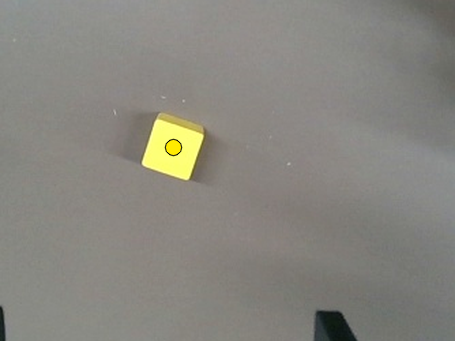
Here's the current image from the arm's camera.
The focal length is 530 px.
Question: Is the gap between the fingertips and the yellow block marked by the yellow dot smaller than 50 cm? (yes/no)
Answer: yes

